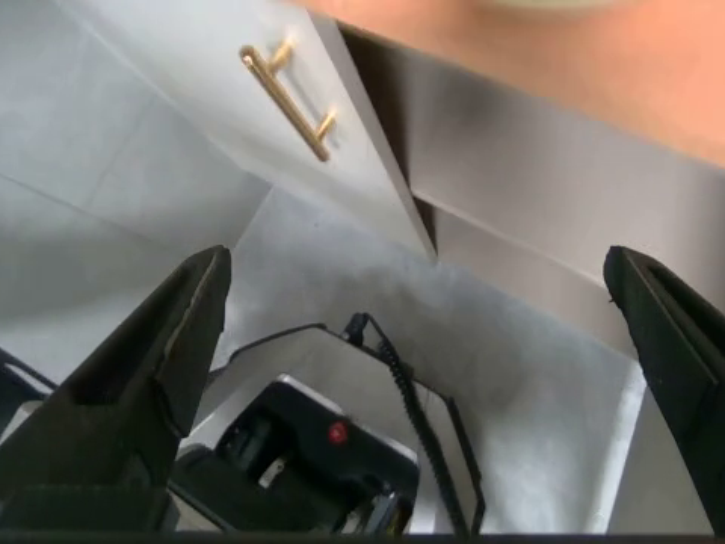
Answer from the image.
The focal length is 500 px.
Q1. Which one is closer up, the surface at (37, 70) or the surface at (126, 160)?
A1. The surface at (37, 70).

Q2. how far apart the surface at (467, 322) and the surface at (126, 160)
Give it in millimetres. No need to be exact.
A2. Roughly 693 millimetres.

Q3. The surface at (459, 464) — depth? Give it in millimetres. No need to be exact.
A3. Close to 836 millimetres.

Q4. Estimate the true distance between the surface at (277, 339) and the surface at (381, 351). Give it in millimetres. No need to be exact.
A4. Close to 191 millimetres.

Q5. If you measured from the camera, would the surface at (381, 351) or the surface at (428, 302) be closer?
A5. That's the surface at (381, 351).

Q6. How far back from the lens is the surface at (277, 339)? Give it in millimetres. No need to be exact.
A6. I'd estimate 913 millimetres.

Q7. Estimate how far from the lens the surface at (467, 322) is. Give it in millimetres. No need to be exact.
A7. Maybe 1019 millimetres.

